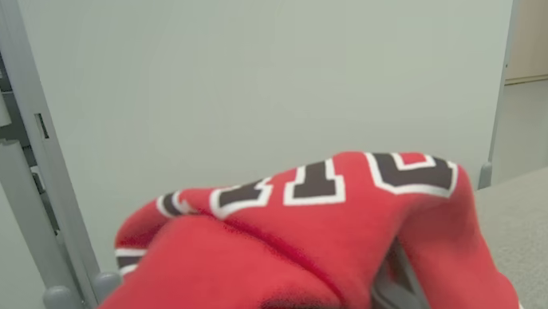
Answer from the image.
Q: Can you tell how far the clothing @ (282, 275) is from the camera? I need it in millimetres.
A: Approximately 79mm.
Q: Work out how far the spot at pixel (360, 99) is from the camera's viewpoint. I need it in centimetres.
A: The depth is 82.1cm.
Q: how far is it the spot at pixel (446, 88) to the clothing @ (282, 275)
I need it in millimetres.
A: The distance is about 940mm.
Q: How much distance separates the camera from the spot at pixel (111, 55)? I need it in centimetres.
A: Close to 64.3cm.
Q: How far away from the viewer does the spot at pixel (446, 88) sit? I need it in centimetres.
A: Close to 90.7cm.
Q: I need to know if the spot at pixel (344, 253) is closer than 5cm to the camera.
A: no
